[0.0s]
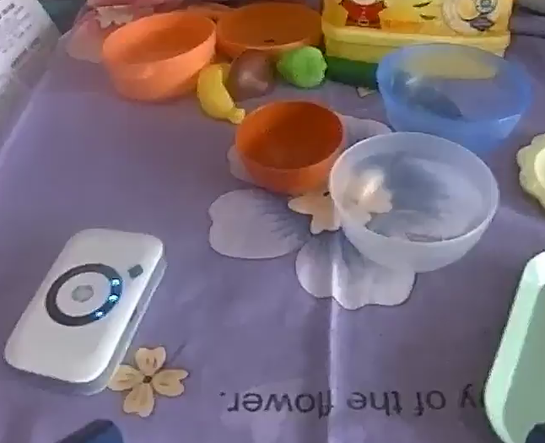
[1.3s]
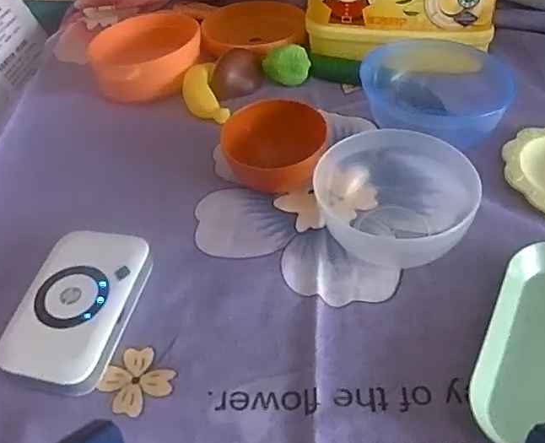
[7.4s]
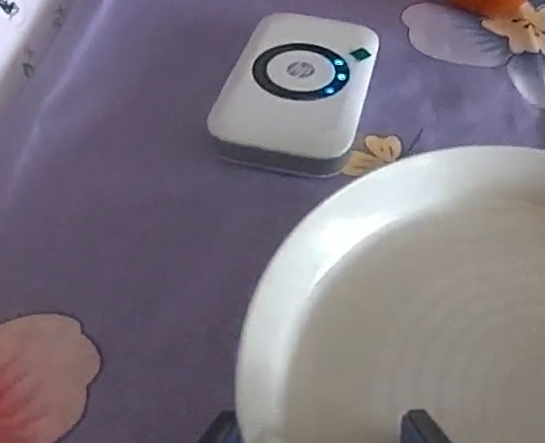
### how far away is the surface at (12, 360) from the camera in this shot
20.8 centimetres

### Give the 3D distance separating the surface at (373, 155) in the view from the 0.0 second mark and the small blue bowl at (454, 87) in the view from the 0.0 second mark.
14.4 centimetres

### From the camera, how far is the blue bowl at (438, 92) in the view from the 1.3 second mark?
46.3 centimetres

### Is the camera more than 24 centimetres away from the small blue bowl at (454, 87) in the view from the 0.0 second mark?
yes

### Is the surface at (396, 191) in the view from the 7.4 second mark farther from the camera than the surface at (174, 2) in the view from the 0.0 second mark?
no

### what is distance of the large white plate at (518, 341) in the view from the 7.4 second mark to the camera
17.8 centimetres

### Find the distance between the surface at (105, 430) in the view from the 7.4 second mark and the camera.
19.2 centimetres

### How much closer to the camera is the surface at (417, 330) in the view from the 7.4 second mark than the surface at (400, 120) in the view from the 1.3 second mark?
20.1 centimetres

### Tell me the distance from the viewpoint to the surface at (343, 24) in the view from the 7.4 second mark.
30.3 centimetres

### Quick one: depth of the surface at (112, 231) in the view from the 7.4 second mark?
24.1 centimetres

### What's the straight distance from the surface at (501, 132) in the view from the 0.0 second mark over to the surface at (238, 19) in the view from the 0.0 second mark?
26.9 centimetres

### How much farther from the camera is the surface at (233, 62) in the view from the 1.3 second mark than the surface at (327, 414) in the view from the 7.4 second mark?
30.7 centimetres

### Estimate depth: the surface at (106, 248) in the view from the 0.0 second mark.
34.3 centimetres

